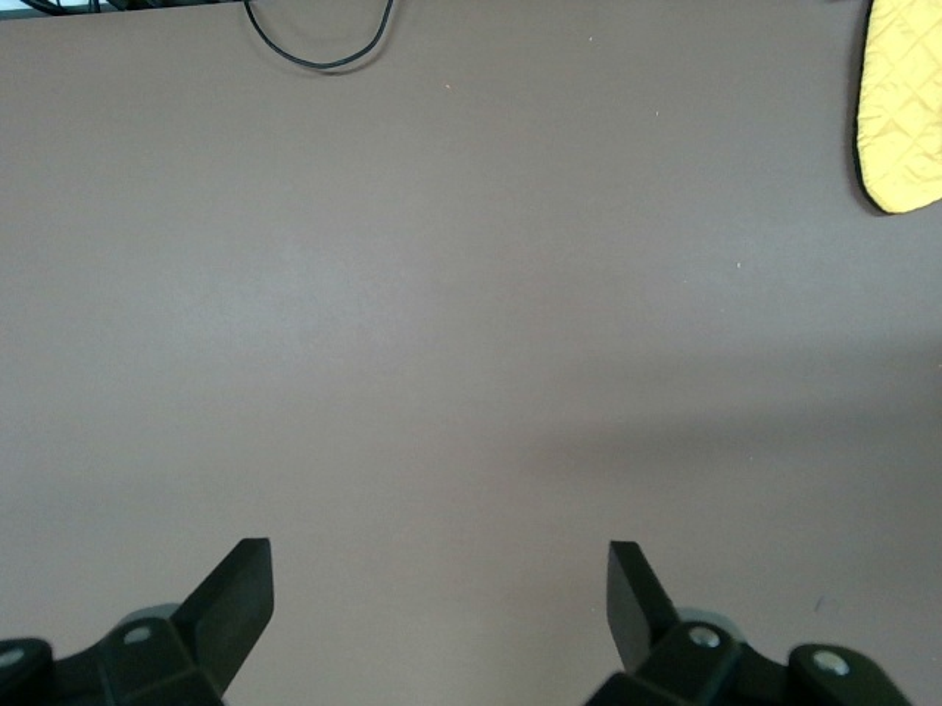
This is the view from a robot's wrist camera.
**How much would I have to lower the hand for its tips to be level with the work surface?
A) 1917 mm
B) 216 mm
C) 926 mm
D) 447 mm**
D) 447 mm

